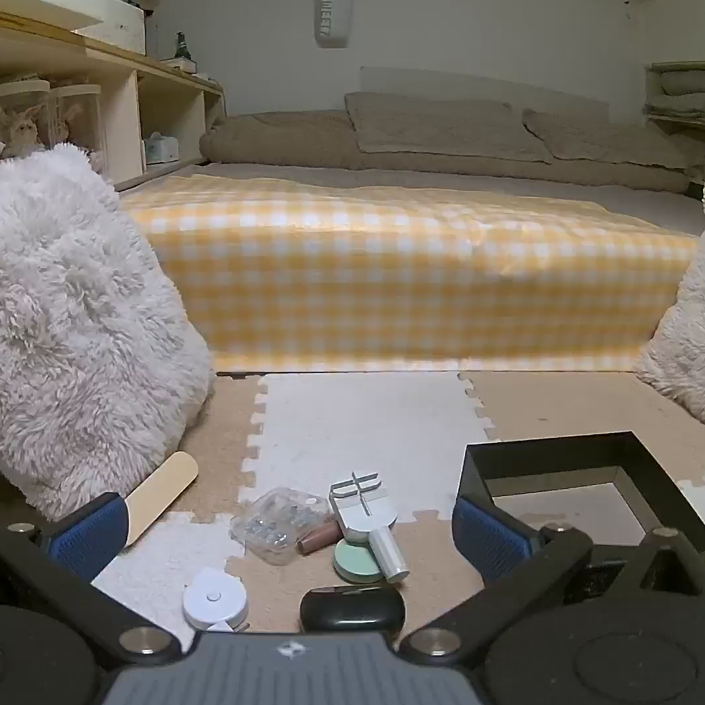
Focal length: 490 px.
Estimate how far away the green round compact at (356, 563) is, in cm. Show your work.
True size: about 3.4 cm
Opposite edges: (337, 574), (373, 555)
Apparent size = sqrt((373 - 337)^2 + (574 - 555)^2) = 41 px
Distance from the camera = focal length * true size / apparent size = 490 * 3.4 / 41 = 40.6 cm
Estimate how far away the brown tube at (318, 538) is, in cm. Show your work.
True size: about 4.4 cm
Opposite edges: (297, 552), (339, 526)
Apparent size = sqrt((339 - 297)^2 + (552 - 526)^2) = 49 px
Distance from the camera = focal length * true size / apparent size = 490 * 4.4 / 49 = 44.0 cm
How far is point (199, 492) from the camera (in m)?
0.503
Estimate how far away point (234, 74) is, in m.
1.758
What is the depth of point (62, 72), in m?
0.726
